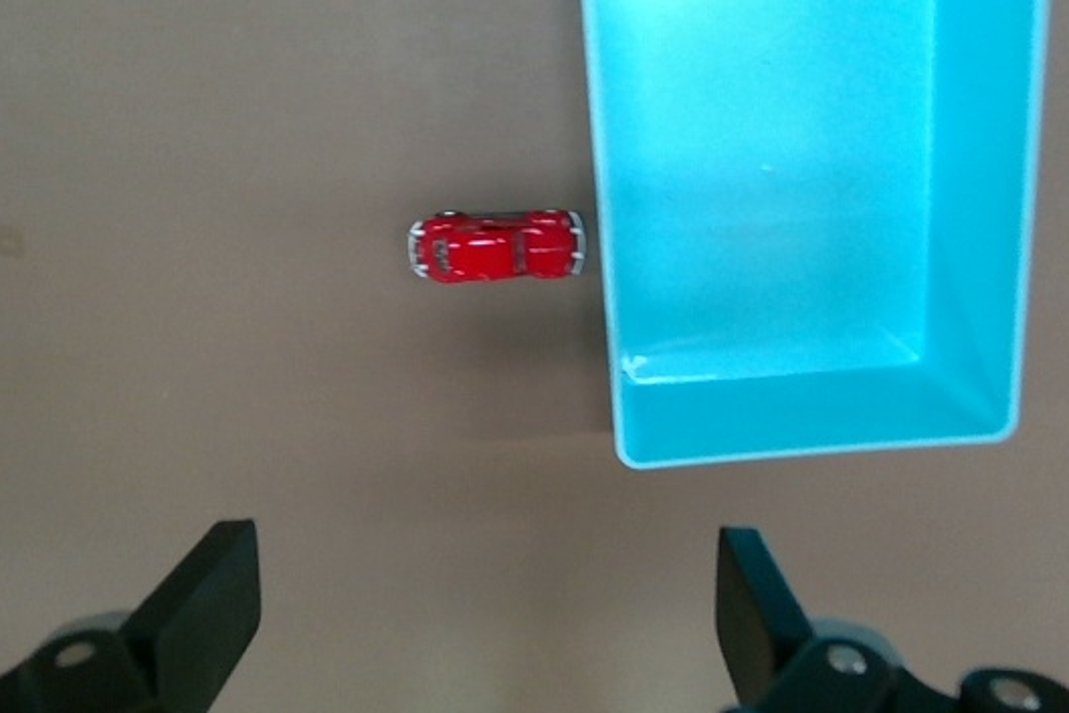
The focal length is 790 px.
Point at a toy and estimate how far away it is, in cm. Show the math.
Position in the image: (453, 247)
Endpoints: (409, 246), (585, 246)
Apparent size = 585 - 409 = 176 px
Physical size ≈ 11.8 cm
Depth = focal length · physical size / apparent size = 790 · 11.8 / 176 = 53.0 cm
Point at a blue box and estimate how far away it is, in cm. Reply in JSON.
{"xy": [817, 57], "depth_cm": 50.5}
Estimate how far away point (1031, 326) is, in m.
0.554
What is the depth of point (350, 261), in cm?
54.7
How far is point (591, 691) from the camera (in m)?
0.640
